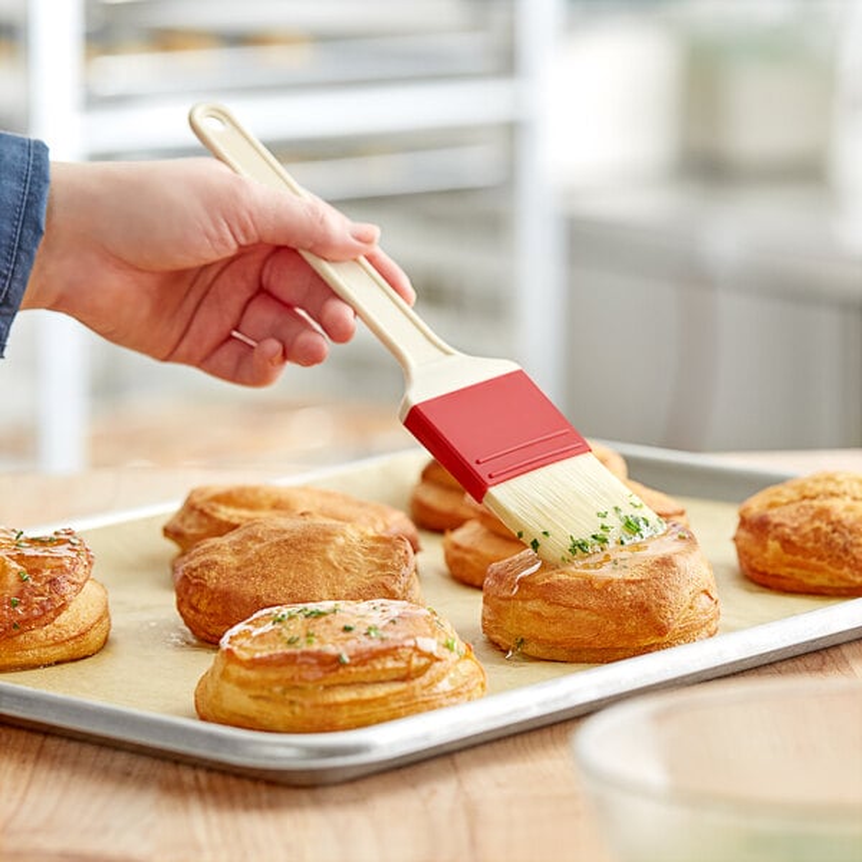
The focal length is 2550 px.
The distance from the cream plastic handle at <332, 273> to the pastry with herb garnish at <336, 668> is 26.7 cm.
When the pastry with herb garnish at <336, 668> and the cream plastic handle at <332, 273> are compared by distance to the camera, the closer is the pastry with herb garnish.
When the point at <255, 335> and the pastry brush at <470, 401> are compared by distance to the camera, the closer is the pastry brush at <470, 401>.
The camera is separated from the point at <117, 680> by 89.5 cm.
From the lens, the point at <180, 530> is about 104.9 cm away.
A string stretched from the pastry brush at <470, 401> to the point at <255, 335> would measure 20.4 cm.
